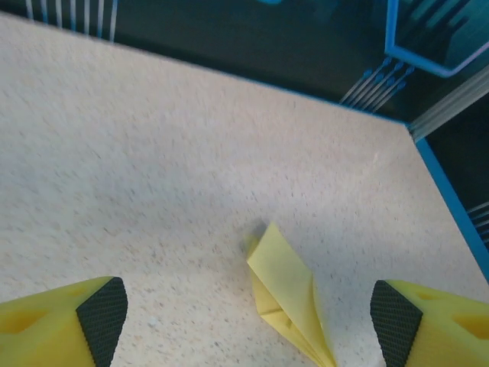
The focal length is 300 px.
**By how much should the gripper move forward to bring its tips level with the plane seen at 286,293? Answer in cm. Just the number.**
20.9

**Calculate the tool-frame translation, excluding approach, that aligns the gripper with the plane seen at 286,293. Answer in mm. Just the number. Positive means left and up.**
(-49, -228)

